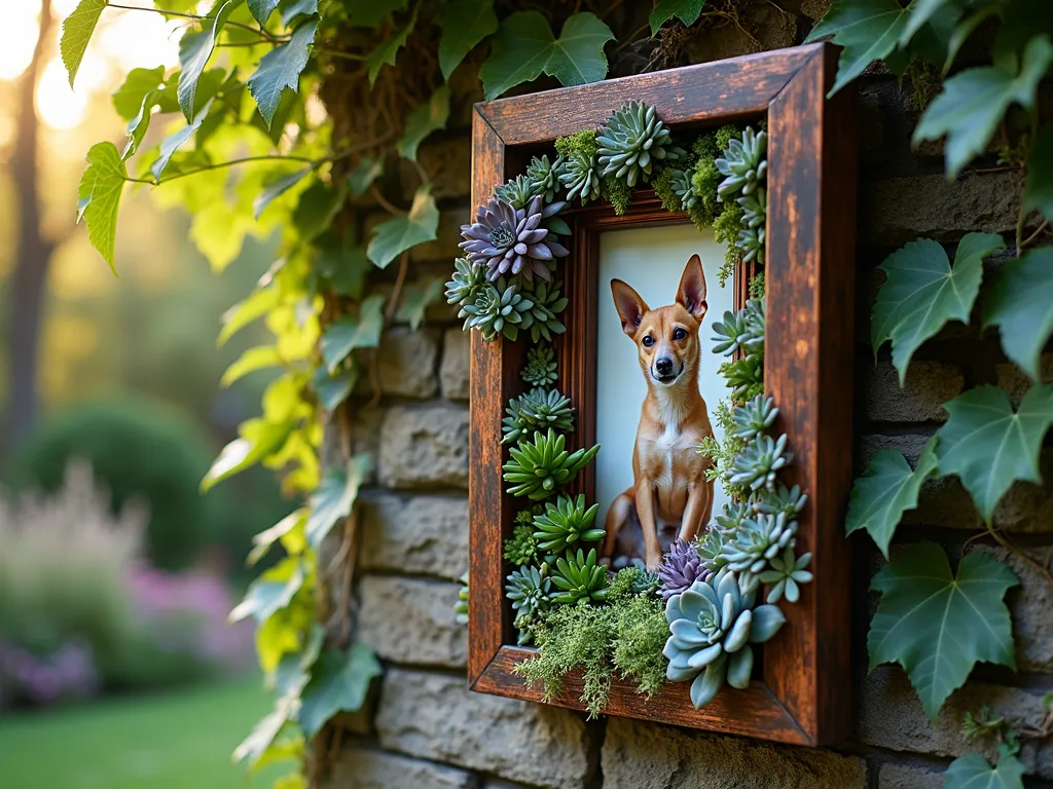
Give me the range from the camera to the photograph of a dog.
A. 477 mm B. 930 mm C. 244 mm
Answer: B.
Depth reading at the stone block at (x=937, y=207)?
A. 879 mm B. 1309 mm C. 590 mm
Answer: A.
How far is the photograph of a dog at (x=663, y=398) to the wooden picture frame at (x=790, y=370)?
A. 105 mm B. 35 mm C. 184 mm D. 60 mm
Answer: A.
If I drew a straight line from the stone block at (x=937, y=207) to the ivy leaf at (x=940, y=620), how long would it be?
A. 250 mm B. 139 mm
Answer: A.
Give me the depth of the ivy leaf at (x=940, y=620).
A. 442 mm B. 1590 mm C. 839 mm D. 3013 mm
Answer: C.
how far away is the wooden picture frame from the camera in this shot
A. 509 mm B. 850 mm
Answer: B.
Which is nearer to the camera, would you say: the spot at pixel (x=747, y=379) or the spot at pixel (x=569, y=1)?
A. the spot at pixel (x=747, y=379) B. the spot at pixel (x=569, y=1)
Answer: A.
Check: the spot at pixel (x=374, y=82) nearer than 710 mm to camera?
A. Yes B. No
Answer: B.
